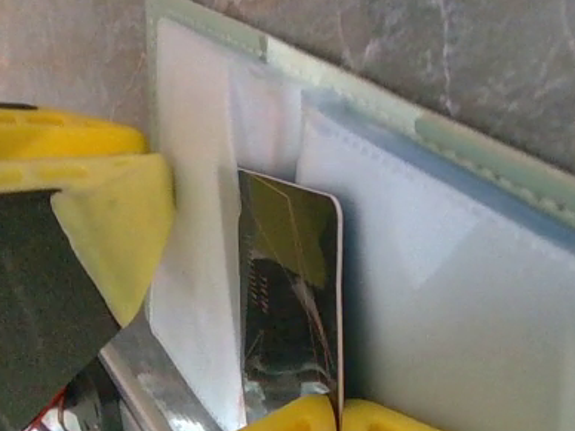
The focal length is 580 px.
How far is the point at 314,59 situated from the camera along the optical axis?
10.0 cm

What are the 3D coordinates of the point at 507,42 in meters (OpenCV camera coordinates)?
(0.027, -0.021, 0.068)

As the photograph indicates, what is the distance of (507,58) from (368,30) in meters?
0.027

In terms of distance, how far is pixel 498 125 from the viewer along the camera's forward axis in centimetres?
7.1

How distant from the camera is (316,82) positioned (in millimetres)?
101

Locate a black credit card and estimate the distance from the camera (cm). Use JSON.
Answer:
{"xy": [291, 291], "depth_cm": 10.7}

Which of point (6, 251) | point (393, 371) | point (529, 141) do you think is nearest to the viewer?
point (529, 141)

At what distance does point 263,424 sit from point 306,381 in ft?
0.086

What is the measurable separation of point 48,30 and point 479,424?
256mm

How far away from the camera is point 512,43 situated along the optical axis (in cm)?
6.7

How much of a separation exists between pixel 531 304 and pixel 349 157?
0.038m

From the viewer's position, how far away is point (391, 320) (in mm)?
90

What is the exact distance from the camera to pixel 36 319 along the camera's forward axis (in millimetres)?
126

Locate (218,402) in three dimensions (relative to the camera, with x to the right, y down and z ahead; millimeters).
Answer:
(-19, 51, 161)

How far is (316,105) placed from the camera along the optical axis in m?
0.100

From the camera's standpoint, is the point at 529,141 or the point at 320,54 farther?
the point at 320,54

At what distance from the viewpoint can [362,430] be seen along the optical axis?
7.9 centimetres

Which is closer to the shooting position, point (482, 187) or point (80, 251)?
point (482, 187)
